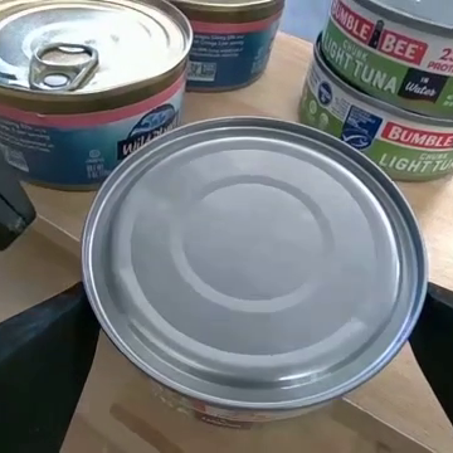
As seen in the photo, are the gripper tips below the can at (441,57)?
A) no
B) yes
B
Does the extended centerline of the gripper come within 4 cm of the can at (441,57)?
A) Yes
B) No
B
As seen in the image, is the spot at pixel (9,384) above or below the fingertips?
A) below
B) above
A
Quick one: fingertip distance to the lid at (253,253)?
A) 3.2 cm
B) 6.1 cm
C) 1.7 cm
C
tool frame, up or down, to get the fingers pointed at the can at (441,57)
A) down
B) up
B
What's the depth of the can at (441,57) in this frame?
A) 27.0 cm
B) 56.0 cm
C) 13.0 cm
C
